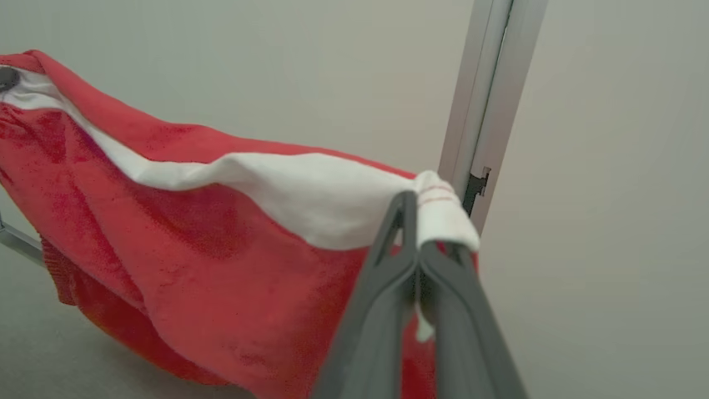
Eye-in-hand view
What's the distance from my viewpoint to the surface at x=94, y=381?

11.3 in

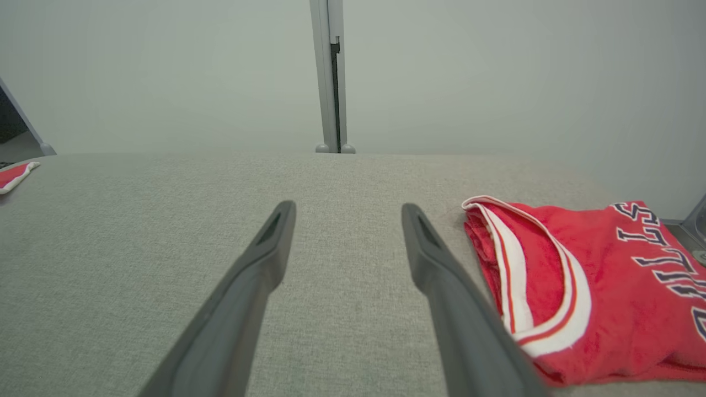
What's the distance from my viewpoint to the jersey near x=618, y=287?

7.6 in

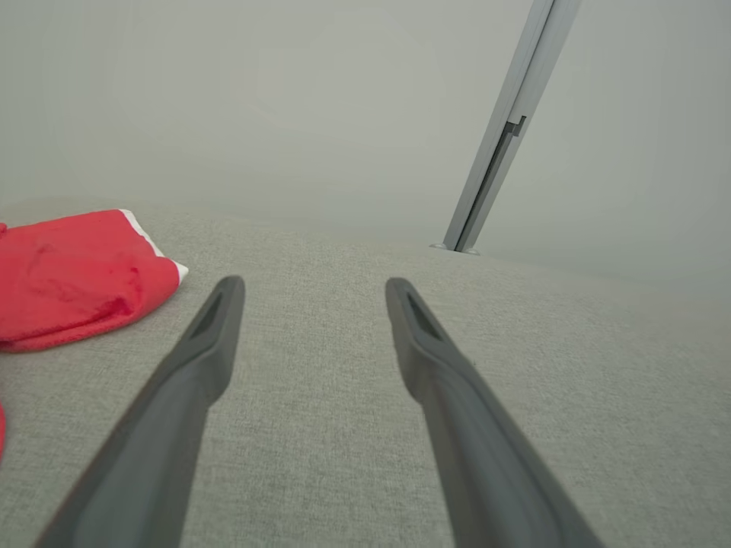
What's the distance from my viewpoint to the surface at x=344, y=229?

30.0 in

